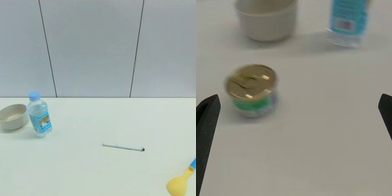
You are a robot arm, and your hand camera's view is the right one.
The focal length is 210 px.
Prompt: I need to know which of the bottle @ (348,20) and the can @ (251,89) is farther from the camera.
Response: The bottle is deeper.

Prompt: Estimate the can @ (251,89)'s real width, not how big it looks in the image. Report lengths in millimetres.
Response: Approximately 65 millimetres.

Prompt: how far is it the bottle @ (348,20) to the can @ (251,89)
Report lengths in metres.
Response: Best guess: 0.190 metres.

